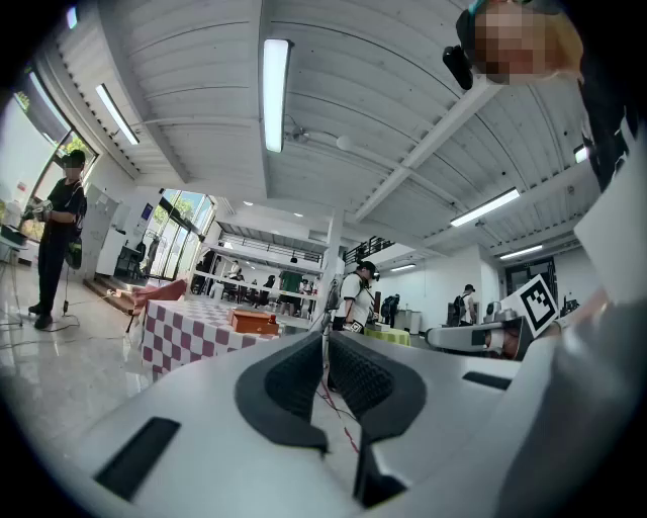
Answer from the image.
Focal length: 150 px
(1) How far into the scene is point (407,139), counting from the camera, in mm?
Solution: 1430 mm.
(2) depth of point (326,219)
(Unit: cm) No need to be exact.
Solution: 324 cm.
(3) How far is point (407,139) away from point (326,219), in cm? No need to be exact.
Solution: 214 cm.
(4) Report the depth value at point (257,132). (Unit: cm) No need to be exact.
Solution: 143 cm.
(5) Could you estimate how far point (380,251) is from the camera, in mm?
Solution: 5963 mm.
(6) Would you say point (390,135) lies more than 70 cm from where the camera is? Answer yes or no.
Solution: Yes.
